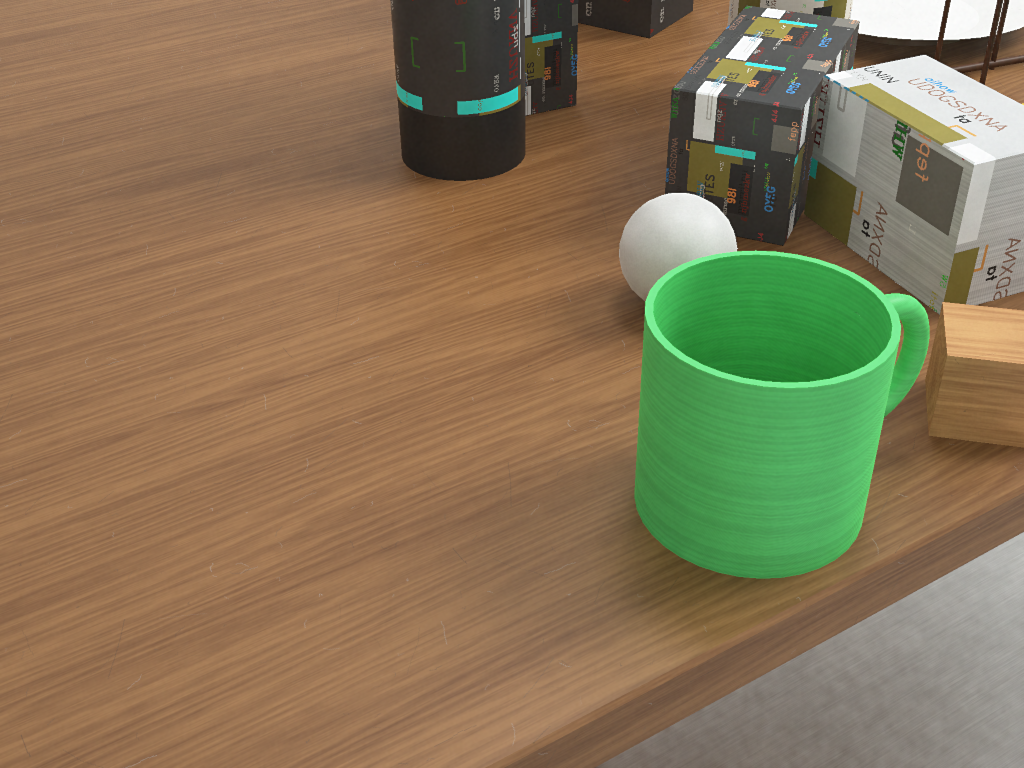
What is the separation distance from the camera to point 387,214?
0.695m

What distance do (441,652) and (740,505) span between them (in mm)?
118

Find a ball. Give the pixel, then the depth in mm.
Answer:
[671, 238], 573 mm

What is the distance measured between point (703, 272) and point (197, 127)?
43.7 cm

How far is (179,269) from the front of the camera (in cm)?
65.0

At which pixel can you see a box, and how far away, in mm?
(923, 178), 588 mm

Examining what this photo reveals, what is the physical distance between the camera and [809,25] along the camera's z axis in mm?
707

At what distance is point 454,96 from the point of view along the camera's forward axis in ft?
2.286

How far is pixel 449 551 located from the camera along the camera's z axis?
0.475 meters

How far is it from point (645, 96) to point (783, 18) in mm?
129

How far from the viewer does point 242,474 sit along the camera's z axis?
0.514 metres

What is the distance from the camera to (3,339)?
0.598 meters

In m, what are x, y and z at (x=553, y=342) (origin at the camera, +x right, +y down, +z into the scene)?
(0.020, -0.020, 0.589)

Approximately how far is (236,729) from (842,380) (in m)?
0.232

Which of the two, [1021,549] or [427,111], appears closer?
[427,111]

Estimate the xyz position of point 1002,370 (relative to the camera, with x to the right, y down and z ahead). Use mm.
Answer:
(199, -5, 501)

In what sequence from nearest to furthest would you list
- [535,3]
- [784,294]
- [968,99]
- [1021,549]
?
[784,294]
[968,99]
[535,3]
[1021,549]

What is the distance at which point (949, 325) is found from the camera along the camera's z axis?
20.51 inches

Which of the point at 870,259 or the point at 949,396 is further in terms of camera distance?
the point at 870,259
